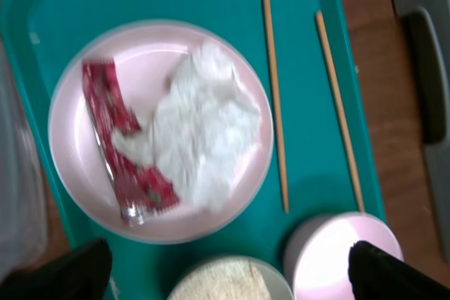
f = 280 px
During a right-to-left gripper sweep in the camera's view, is the red wrapper reached before or after the gripper's present spot?
Answer: After.
Taking x to grow rightward, would the offset dx = x_object - x_centre for the red wrapper be negative or positive?
Answer: Negative.
If you swept your eyes up from the bottom edge of the picture, which of the red wrapper or the white tissue wad would you come to first?
Answer: The red wrapper.
